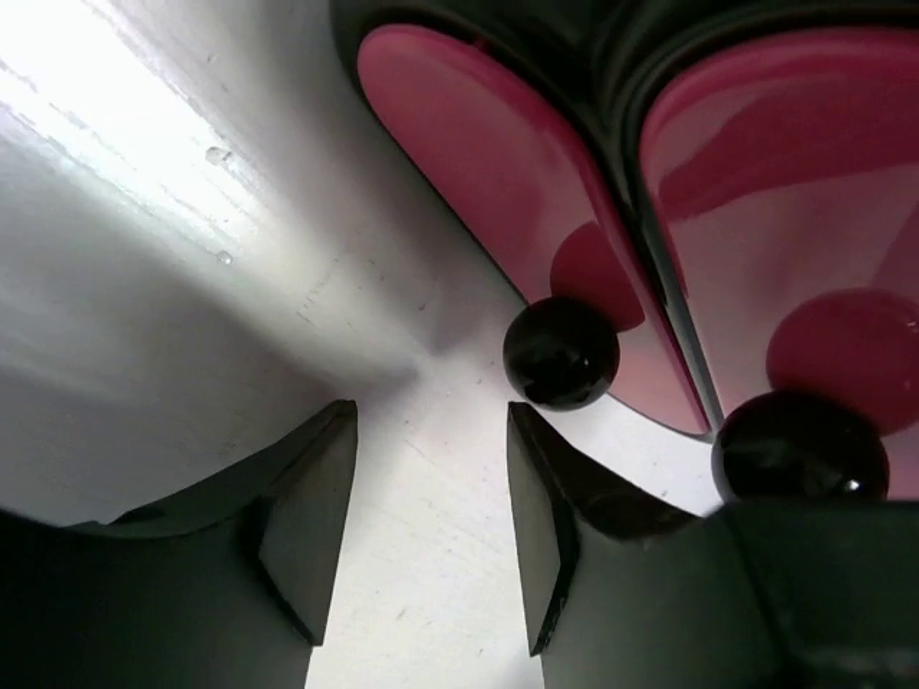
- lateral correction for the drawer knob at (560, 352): Right
